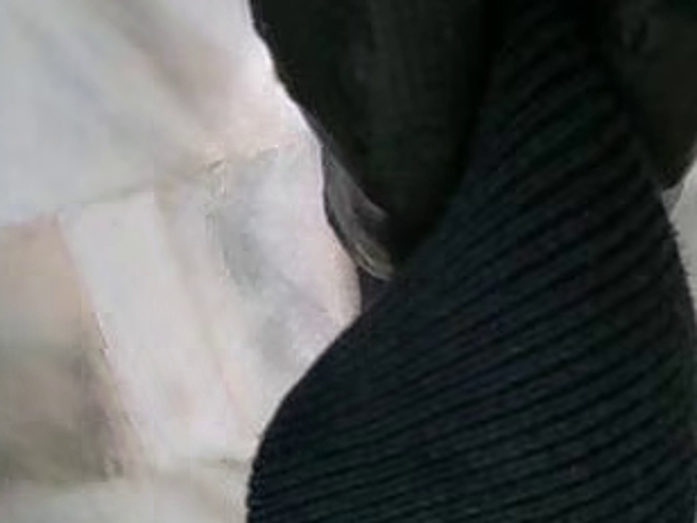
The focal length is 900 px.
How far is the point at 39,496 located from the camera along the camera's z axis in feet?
3.495

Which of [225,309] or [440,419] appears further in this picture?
[225,309]

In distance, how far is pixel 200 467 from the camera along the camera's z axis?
996mm

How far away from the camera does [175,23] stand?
81.3 centimetres

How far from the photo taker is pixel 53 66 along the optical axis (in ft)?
2.811

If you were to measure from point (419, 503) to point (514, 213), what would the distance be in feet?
0.075

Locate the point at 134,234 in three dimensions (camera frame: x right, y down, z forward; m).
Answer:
(-0.205, -0.025, 0.900)

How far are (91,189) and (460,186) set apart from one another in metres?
0.866

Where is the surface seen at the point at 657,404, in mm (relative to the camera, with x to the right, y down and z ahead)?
(22, 10, 61)

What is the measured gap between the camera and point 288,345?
0.909 metres

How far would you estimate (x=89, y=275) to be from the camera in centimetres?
92.9

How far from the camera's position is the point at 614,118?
62 mm

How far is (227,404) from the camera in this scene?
0.954m

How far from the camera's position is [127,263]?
0.914 meters

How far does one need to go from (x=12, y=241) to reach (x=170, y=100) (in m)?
0.234

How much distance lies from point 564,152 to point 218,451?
95.9 cm

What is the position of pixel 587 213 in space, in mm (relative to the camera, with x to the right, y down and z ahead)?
(16, -3, 60)

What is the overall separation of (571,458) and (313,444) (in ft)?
0.072

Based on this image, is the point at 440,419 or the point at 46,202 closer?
the point at 440,419

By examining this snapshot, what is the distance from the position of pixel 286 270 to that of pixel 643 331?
820 millimetres
